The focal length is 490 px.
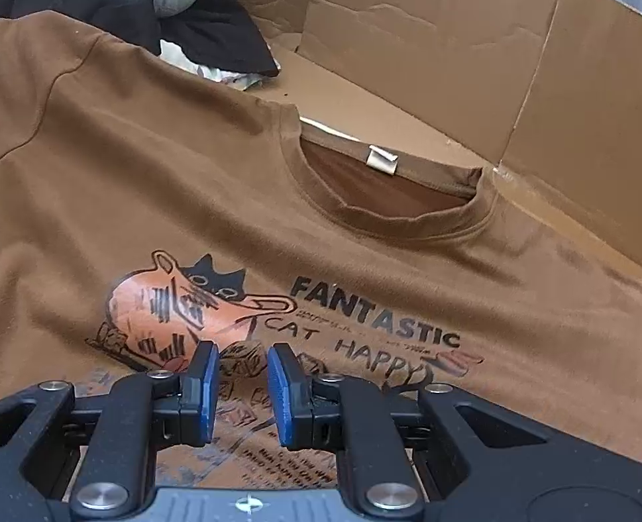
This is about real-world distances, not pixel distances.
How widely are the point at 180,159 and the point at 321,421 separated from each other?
32.1cm

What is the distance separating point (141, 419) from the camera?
0.077 meters

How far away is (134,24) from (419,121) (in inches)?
13.07

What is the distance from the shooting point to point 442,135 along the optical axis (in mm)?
547

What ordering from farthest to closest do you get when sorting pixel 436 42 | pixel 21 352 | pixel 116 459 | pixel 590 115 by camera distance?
pixel 436 42 → pixel 590 115 → pixel 21 352 → pixel 116 459

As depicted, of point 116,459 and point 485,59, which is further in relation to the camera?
point 485,59

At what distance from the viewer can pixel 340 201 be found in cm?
37.7

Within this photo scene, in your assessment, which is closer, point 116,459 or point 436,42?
point 116,459

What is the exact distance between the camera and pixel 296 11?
60.0 centimetres

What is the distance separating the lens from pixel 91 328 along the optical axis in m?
0.273

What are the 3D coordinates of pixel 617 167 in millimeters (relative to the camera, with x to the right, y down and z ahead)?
(301, -87, 429)

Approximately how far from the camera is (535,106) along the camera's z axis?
18.17 inches

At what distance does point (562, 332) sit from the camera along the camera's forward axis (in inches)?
13.24

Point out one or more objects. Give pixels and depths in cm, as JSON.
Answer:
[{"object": "black garment", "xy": [216, 32], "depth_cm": 52.9}, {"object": "cardboard wall", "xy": [454, 5], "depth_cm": 46.3}]

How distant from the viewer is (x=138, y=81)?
393 millimetres

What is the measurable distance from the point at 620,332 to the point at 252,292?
0.292m

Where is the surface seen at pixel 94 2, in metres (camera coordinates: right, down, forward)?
(-0.212, -0.249, 0.397)

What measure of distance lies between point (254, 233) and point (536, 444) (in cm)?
29.0
